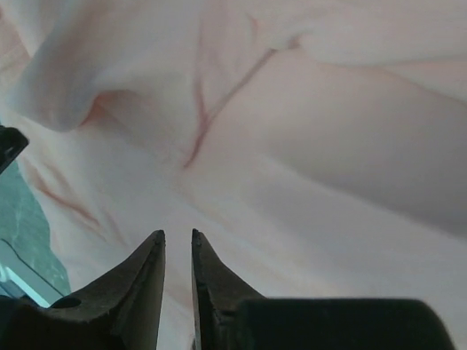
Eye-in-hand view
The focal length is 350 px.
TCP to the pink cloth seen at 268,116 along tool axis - 56mm
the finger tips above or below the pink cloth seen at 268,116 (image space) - below
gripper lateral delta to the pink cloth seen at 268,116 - right: 43mm
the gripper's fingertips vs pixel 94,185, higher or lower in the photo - lower
